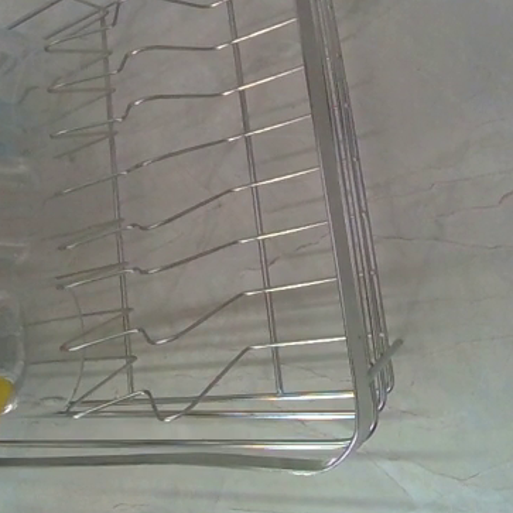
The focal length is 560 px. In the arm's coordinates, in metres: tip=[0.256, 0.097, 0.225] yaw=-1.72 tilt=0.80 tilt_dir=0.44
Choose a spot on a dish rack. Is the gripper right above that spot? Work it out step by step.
Dish rack: pixel (215, 248)
Going straight down, the gripper lands at: (481, 322)
Error right in the picture ~ -0.160 m
Error up in the picture ~ 0.045 m
Picture right, in the arm's axes = (cos(yaw), sin(yaw)) = (cos(-1.72), sin(-1.72)) = (-0.149, -0.989)
Picture up, in the arm's axes = (-sin(yaw), cos(yaw)) = (0.989, -0.149)
Move = error right * picture right + error up * picture up = -0.160 * (-0.149, -0.989) + 0.045 * (0.989, -0.149) = (0.068, 0.152) m
Target = tip + move = (0.256, 0.097) + (0.068, 0.152) = (0.324, 0.249) m
Distance to move = sqrt(0.068**2 + 0.152**2) = 0.167 m
Lined up (within 0.02 m)? 0.167 >= 0.02, so no
